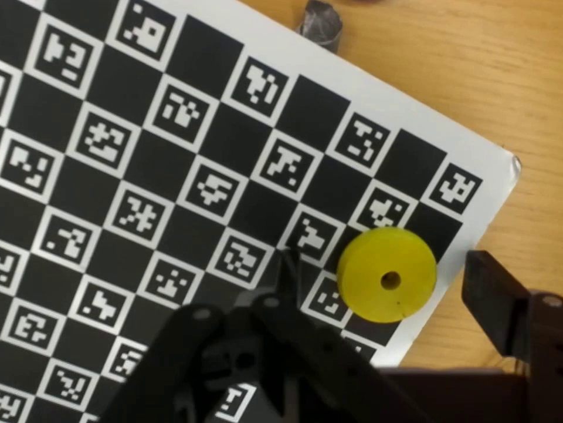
Query: Is the yellow disc too wide for fingers limited to a 2.2cm opening?
Options: Yes | No
Result: Yes
Query: right or left: where does the yellow disc have to go to get to the checkered board at column 162, row 143?
Options: left | right
Result: left
Query: To get the yellow disc onto the checkered board at column 162, row 143, is the required image direction down or up?
Options: up | down
Result: up
